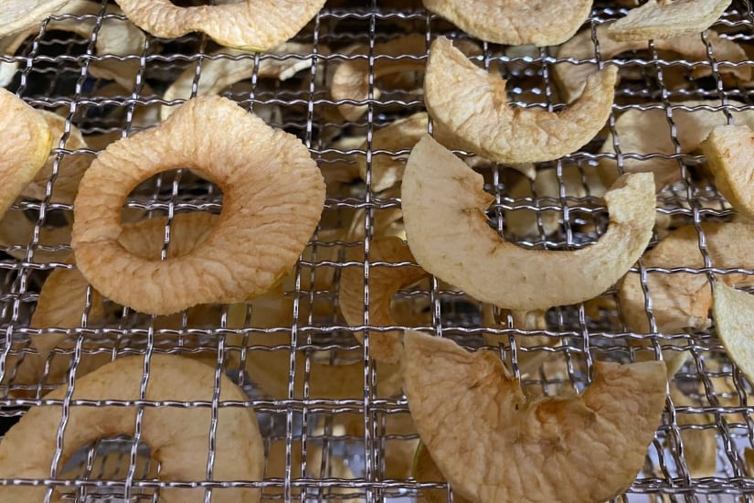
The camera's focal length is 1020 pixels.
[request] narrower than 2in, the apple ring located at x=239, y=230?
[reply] No.
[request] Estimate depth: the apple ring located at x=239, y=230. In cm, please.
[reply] About 24.9cm.
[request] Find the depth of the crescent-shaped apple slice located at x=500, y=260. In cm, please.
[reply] About 24.5cm.
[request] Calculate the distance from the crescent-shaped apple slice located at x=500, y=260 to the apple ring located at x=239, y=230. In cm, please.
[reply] About 6.4cm.
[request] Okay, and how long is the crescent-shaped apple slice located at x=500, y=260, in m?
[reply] About 0.057m.
